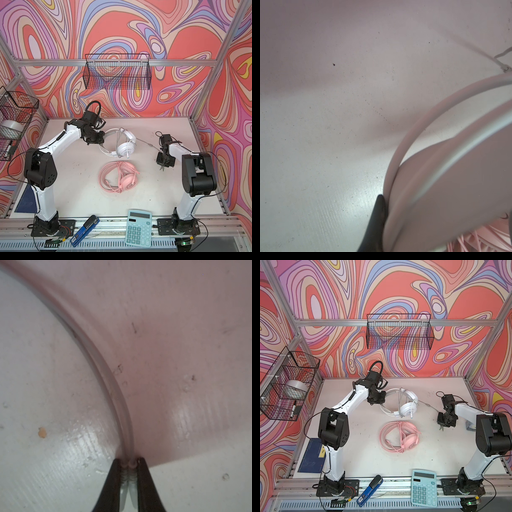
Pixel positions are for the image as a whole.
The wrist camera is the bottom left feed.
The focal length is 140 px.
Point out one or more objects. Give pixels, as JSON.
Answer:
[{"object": "slack grey cord", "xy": [127, 434]}]

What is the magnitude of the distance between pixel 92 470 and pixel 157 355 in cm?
8.6

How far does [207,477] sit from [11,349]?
0.143 meters

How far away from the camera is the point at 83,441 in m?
0.093

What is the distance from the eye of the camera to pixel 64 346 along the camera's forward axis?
0.076 m

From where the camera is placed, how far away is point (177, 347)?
72mm

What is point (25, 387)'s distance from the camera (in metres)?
0.084

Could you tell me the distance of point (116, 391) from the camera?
0.082m

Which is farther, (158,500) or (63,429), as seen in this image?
(63,429)

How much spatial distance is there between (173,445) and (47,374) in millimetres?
86

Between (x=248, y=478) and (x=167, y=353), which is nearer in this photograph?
(x=167, y=353)

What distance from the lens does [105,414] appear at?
8.7 cm

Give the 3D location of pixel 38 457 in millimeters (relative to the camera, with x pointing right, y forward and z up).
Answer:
(-61, 99, -46)

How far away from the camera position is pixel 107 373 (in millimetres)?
79

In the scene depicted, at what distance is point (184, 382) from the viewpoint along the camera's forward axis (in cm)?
7.8

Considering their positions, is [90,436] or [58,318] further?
[90,436]

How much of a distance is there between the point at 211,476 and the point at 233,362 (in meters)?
0.074

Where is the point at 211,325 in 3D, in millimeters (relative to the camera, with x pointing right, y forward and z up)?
(42, 68, 28)
